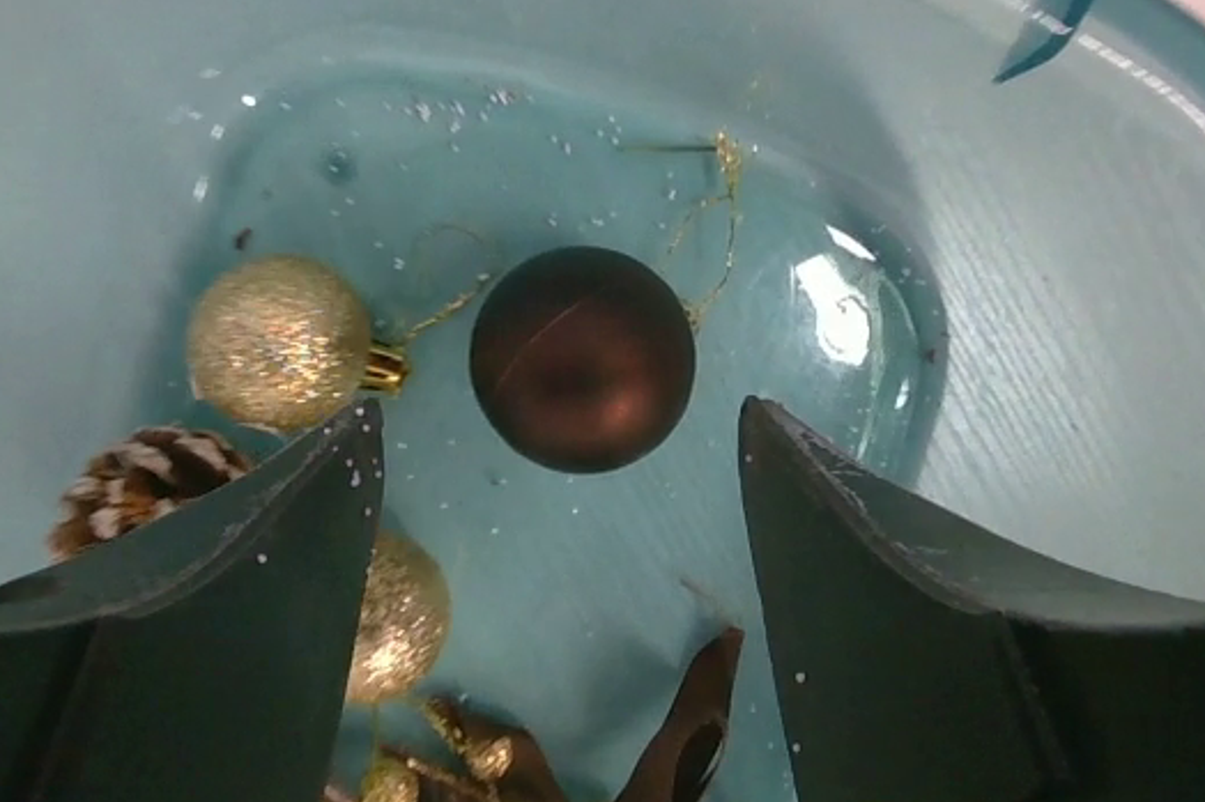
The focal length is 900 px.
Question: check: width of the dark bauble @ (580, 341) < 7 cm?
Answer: yes

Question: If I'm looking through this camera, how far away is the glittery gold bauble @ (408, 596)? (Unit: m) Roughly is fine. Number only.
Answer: 0.19

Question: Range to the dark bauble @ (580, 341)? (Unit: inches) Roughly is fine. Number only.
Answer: 7

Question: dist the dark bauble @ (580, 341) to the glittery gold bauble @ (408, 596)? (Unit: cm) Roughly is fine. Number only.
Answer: 7

